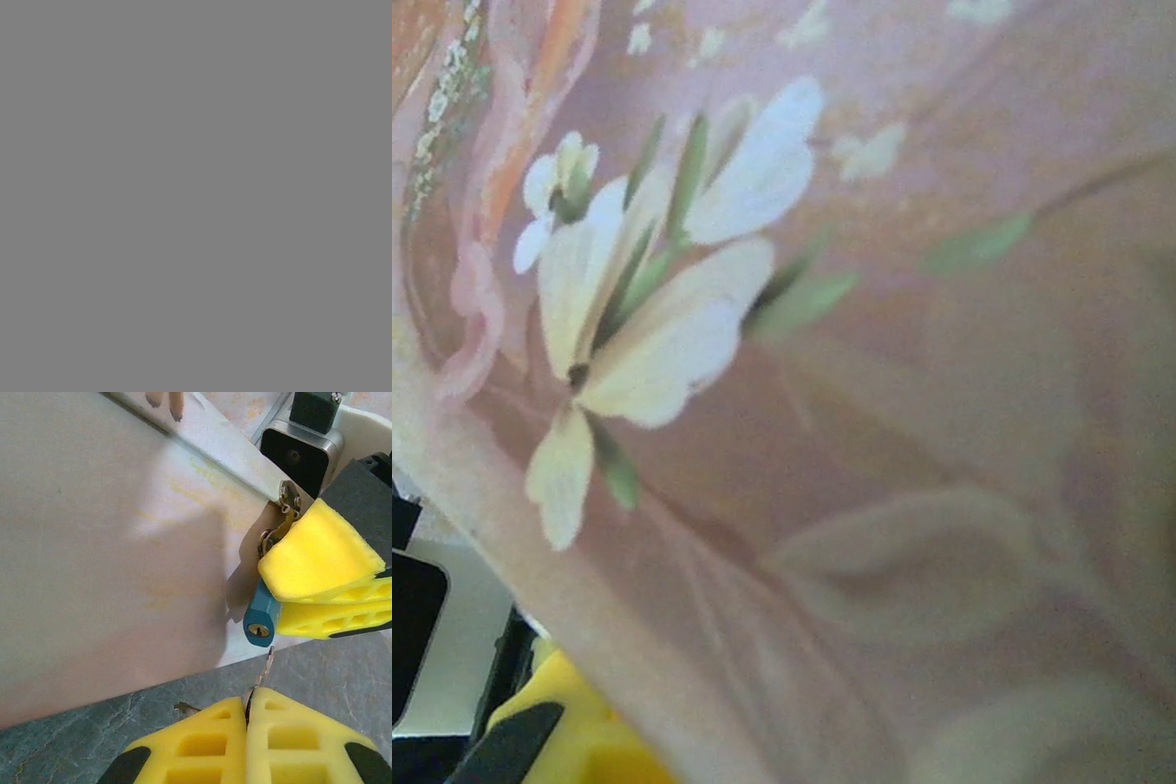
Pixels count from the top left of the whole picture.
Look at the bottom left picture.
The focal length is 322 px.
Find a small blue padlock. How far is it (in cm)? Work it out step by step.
Position in the image: (259, 620)
Opposite edges: (247, 609), (277, 619)
Size in the image = sqrt((277 - 247)^2 + (619 - 609)^2) = 32 px
Real size: about 1.1 cm
Depth = focal length * real size / size in the image = 322 * 1.1 / 32 = 11.1 cm
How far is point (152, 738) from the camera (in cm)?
6.9
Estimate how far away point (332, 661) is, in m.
0.437
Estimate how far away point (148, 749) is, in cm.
6.4
